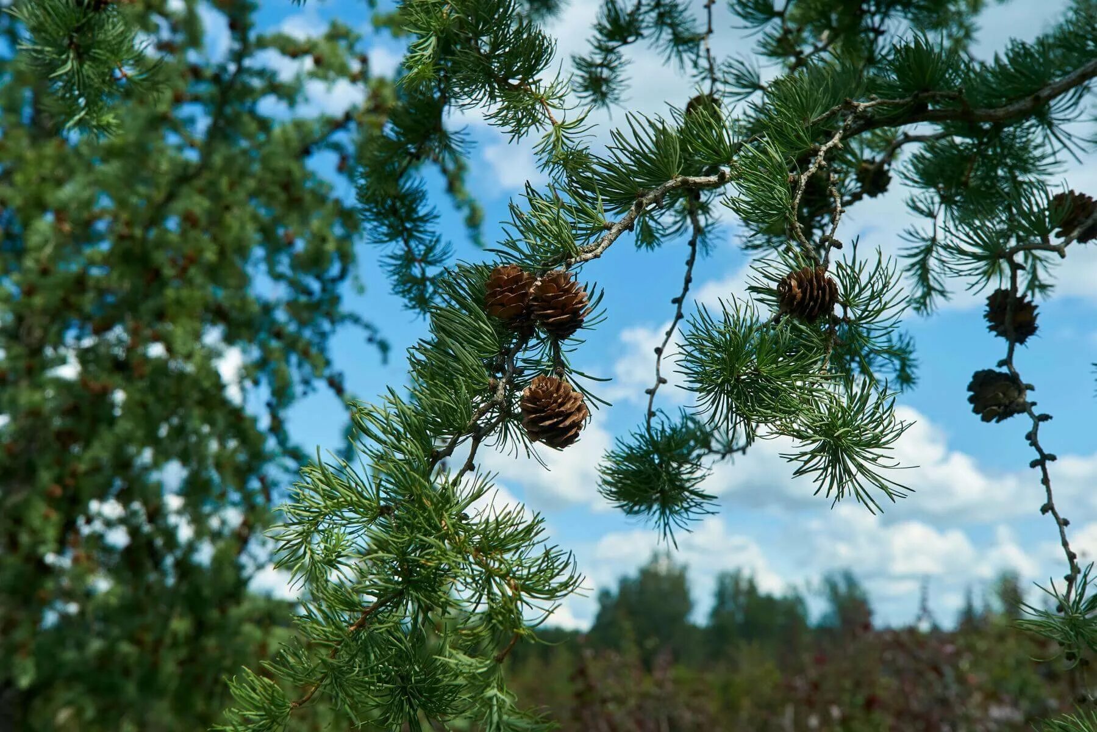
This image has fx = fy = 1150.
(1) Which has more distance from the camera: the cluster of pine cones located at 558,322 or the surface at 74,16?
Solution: The surface at 74,16
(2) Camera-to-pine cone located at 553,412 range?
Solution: 414 mm
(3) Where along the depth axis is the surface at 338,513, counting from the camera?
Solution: 412 mm
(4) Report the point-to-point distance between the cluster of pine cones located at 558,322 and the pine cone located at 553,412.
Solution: 38 mm
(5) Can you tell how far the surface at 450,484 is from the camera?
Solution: 409 mm
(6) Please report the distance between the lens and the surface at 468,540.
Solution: 400 mm
